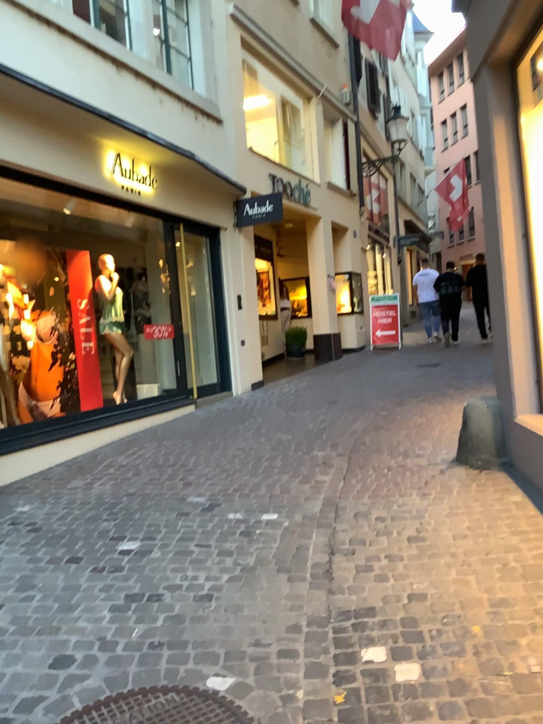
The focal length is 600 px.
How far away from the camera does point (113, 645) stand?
2334mm

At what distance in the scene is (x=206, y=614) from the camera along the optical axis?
2.55 metres

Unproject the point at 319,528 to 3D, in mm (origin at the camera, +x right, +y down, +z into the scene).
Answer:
(279, 989, 3414)

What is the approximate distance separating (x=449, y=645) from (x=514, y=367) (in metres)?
2.12

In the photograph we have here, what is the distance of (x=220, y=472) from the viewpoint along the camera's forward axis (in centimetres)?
467

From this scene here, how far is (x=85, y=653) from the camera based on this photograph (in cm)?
228

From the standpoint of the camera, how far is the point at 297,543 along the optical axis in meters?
3.24

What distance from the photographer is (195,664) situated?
2.20 m

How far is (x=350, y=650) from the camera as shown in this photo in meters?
2.22

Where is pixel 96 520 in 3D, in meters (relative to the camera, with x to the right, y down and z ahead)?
(-1.07, 1.03, 3.72)

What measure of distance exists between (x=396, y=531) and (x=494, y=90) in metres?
2.75

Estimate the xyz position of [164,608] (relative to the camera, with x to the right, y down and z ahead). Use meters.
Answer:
(-0.46, 1.10, 2.60)

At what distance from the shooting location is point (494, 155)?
383cm

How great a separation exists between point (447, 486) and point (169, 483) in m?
1.97

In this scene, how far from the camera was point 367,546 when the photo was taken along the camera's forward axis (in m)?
3.12

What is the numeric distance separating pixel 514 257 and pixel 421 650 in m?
2.52

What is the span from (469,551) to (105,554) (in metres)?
1.86
